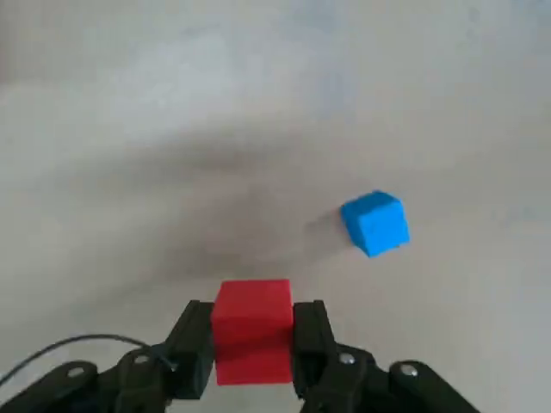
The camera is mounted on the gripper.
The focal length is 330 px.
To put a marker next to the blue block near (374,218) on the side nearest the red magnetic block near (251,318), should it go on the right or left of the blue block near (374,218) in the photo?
left
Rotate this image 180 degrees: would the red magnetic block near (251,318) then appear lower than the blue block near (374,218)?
no
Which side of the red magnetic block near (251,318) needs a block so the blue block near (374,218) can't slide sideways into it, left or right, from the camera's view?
right
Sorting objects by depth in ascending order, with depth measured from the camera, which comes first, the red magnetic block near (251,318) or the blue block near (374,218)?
the red magnetic block
